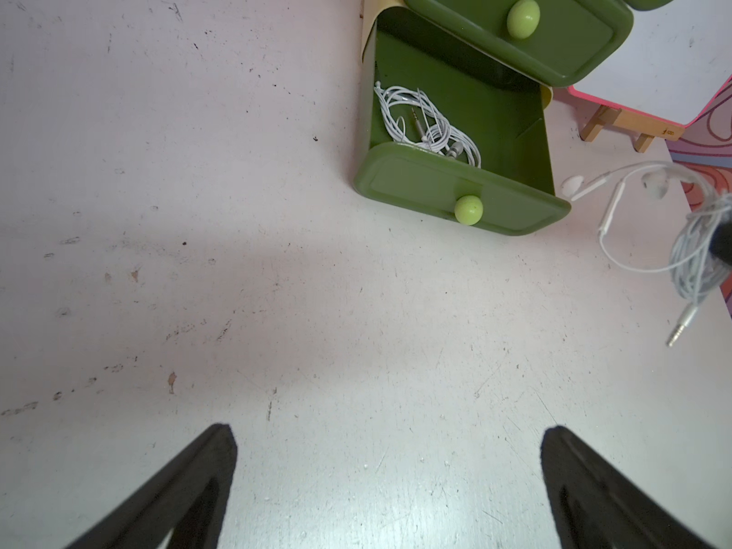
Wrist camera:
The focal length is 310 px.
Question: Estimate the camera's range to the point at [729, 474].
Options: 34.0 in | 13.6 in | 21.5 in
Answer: 13.6 in

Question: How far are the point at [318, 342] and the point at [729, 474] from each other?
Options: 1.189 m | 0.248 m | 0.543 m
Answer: 0.543 m

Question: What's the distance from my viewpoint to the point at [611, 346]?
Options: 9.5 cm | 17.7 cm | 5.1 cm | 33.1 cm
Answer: 33.1 cm

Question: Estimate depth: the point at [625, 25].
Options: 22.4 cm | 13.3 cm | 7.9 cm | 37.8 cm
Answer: 22.4 cm

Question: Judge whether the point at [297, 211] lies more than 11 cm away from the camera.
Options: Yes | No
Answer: Yes

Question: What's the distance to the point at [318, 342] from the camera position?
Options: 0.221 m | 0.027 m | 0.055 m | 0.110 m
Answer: 0.221 m

